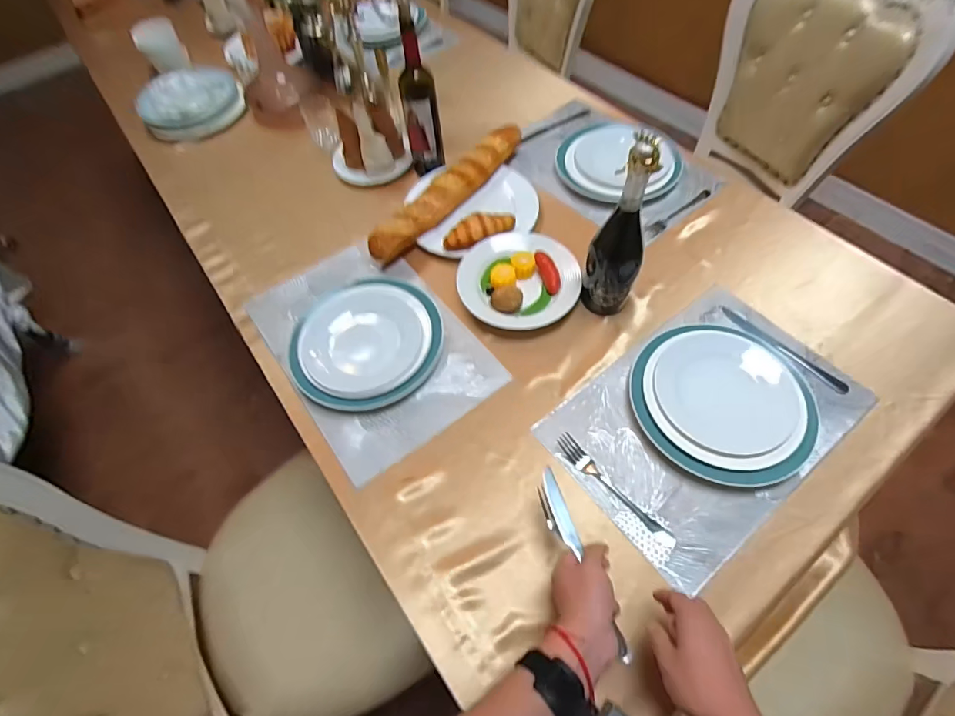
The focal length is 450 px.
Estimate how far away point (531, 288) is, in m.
0.812
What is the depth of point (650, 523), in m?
0.639
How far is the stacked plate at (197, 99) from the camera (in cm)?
119.8
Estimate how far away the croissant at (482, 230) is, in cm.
89.3
